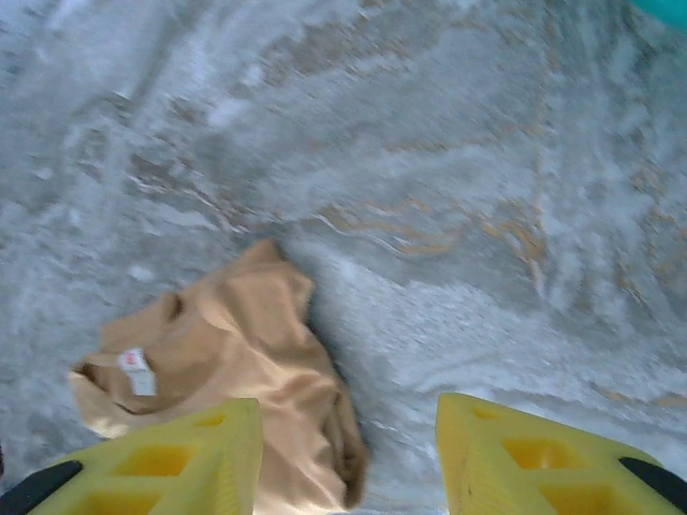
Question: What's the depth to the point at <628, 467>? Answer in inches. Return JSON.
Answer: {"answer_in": 2.4}

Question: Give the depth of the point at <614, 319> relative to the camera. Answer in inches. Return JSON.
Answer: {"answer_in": 6.7}

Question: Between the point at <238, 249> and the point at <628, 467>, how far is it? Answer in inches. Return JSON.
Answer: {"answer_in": 9.8}

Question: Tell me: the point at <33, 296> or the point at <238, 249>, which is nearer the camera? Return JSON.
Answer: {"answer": "point at <238, 249>"}

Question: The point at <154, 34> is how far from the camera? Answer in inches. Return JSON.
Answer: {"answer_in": 12.0}

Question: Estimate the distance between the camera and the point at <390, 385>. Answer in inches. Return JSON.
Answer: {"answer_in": 9.0}

